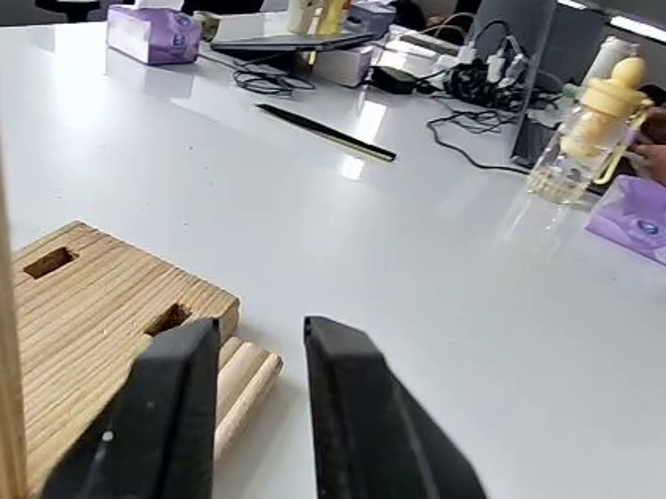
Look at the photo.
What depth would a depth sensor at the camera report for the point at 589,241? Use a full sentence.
The depth at the point at 589,241 is 64.7 centimetres.
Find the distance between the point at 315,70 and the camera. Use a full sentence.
The depth at the point at 315,70 is 97.8 centimetres.
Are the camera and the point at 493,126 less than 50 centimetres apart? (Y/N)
N
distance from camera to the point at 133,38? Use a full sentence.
Looking through the camera, the point at 133,38 is about 74.6 centimetres away.
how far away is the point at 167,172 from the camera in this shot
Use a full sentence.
The distance from the camera to the point at 167,172 is 47.3 centimetres.
